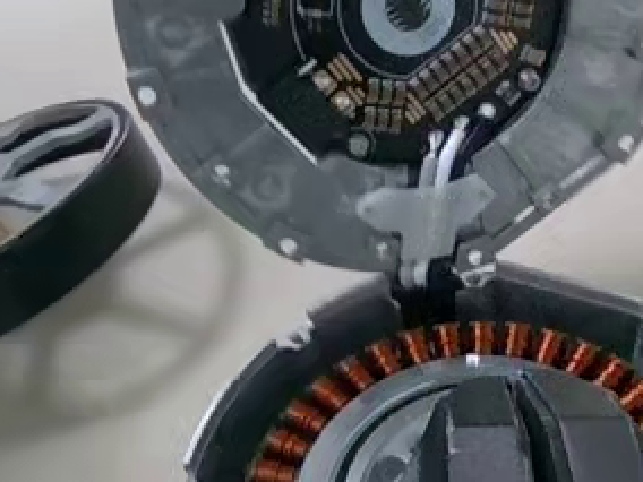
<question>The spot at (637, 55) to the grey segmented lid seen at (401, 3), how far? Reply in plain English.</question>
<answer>Approximately 4.0 cm.</answer>
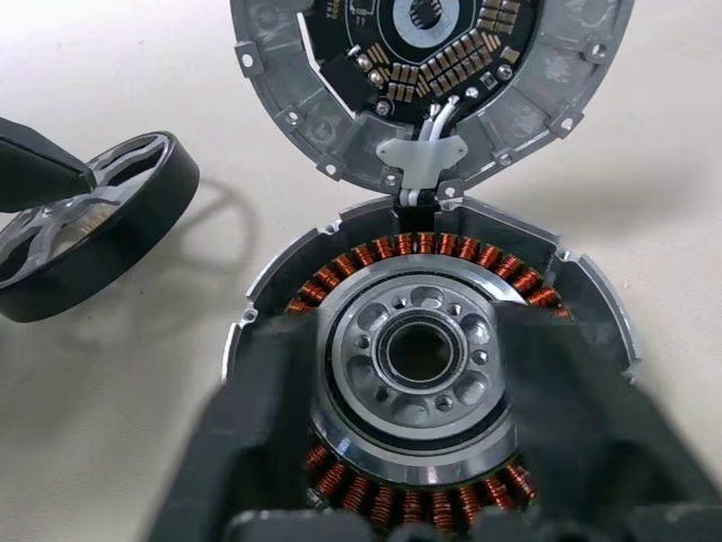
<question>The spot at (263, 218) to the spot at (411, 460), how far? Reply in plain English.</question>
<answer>Approximately 12.1 cm.</answer>
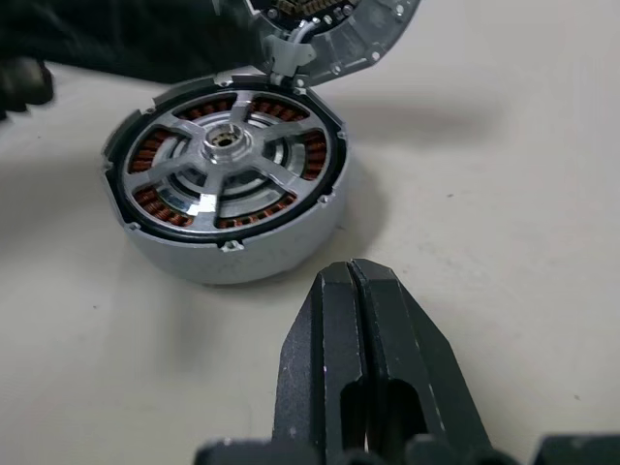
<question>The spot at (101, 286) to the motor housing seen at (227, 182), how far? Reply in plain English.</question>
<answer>Approximately 6.1 cm.</answer>
